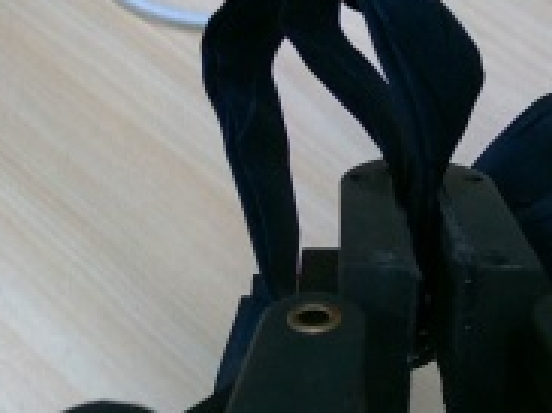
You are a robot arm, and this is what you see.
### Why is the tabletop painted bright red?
It isn't red; it's pale wood-look.

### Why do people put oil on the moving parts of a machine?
Oil reduces friction and wear so the parts move smoothly.

### What's the depth of the surface at (529, 269) in this frame (mm)?
roughly 74 millimeters

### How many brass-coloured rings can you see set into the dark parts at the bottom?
There is one brass-coloured ring.

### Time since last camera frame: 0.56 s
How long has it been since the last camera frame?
0.56 s

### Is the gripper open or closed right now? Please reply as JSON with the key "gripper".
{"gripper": "closed"}

### Tell me if the surface at (294, 372) is nearer to the camera than 200 millimeters.
yes

